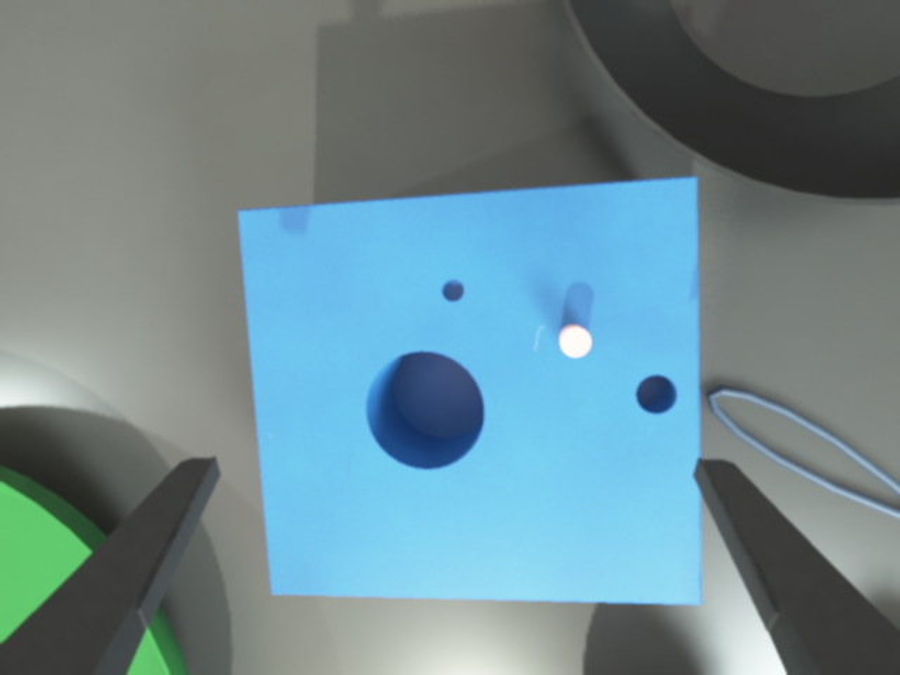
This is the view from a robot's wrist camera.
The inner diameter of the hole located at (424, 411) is 0.030m.
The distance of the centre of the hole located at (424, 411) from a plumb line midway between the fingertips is 0.013m.
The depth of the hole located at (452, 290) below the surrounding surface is 0.003m.
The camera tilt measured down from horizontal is 80°.
